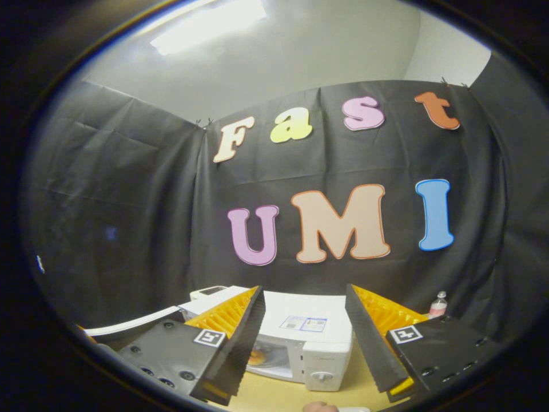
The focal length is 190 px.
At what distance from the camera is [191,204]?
1038 millimetres

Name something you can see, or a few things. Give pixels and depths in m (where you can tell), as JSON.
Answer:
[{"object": "microwave oven", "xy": [309, 343], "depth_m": 0.227}, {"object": "food", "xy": [256, 357]}]

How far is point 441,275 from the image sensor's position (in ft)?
1.383

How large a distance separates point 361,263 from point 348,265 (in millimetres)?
51

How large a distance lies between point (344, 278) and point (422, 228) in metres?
0.371

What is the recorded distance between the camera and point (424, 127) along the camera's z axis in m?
0.520

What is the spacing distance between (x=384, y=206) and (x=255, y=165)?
61.7 centimetres

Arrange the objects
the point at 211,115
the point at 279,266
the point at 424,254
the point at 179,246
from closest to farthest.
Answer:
1. the point at 424,254
2. the point at 279,266
3. the point at 179,246
4. the point at 211,115

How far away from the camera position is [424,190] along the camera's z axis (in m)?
0.508

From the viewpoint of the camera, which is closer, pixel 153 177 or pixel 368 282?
pixel 368 282

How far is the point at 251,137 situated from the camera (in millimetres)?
930

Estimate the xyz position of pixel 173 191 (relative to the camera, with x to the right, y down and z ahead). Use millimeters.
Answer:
(-592, -93, 947)

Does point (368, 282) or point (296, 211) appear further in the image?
point (296, 211)

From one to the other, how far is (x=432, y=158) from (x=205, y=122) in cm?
141.2

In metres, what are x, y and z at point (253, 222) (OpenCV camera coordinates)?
(-0.099, 0.086, 0.828)

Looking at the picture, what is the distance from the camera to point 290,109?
858mm

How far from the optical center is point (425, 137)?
0.517m

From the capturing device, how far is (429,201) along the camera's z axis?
493 mm
